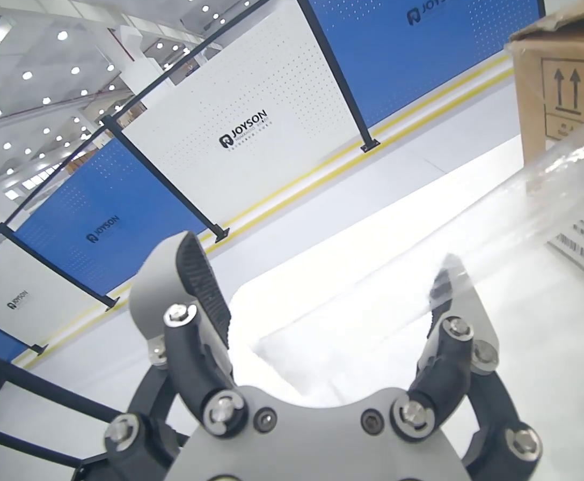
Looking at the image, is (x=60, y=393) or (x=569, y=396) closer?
(x=569, y=396)

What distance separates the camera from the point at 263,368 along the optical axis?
284 mm

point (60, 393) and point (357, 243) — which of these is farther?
point (60, 393)

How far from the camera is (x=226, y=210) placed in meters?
2.246

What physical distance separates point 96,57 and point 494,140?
571.5cm

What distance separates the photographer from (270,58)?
5.407ft

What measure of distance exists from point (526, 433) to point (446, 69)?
7.588ft

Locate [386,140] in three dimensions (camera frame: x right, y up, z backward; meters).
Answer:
(0.702, 0.745, -1.839)

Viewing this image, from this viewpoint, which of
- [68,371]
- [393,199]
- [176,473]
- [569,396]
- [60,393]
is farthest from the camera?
[68,371]

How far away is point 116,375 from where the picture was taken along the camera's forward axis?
1617 mm

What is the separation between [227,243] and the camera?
7.088 feet

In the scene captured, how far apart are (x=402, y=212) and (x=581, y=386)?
24.2cm

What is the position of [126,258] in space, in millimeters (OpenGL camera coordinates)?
(-1467, -161, -2366)

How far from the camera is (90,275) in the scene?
8.031ft

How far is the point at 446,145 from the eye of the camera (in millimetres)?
1402

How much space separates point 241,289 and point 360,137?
1.882m

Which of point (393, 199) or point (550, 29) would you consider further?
point (393, 199)

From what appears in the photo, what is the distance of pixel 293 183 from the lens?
2167 millimetres

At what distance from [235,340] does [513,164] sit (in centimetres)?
41.0

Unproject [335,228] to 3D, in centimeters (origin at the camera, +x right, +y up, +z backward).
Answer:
(25.1, 6.8, -144.4)

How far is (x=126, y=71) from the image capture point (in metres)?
4.115

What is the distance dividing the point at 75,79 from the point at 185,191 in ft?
13.929

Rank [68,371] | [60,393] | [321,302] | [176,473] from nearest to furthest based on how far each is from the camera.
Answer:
[176,473]
[321,302]
[60,393]
[68,371]
